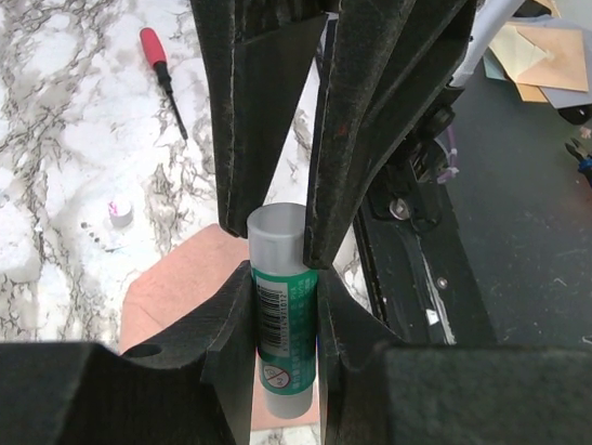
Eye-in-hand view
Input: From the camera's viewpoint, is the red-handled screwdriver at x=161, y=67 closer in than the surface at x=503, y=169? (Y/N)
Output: Y.
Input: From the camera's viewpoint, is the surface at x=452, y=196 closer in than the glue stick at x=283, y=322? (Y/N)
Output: N.
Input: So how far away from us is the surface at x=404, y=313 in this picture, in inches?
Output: About 17.3 inches.
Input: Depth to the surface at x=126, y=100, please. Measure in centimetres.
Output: About 48.6 centimetres.
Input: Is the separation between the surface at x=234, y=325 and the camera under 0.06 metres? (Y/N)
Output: N.
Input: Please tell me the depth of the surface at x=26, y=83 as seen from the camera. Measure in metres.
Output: About 0.461 metres.
